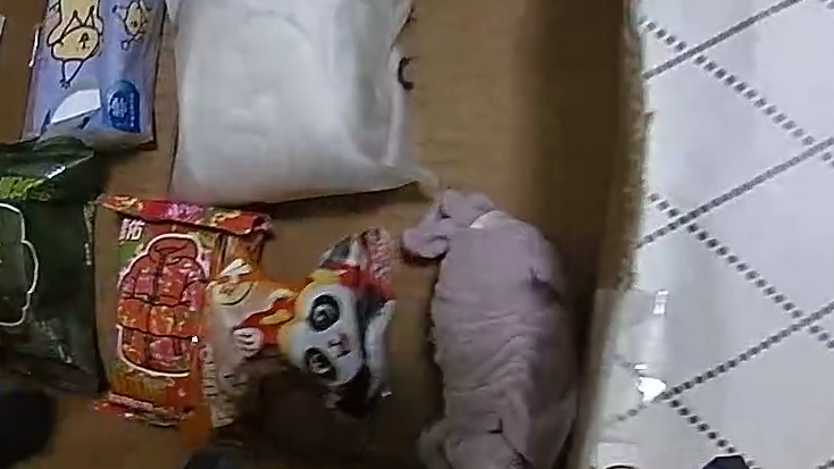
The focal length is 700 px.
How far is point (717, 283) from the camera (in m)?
0.251
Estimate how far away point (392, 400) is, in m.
0.264
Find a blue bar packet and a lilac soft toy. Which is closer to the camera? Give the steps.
Blue bar packet: pixel (106, 7), depth ~ 27.4 cm
Lilac soft toy: pixel (503, 345), depth ~ 22.0 cm
Depths: 22.0 < 27.4
Closer to the camera: lilac soft toy
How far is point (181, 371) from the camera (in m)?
0.264
